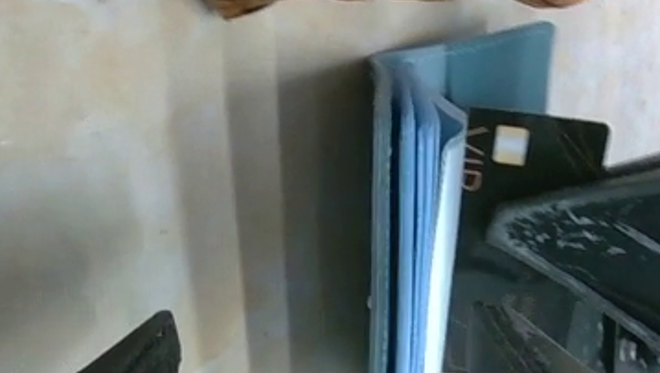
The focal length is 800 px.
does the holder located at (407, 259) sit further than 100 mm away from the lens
yep

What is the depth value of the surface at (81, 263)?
151 mm

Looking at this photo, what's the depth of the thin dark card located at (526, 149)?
237 mm

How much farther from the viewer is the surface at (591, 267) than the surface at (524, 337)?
106 mm

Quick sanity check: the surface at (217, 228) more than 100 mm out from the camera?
yep

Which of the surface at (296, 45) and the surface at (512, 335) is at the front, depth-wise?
the surface at (512, 335)

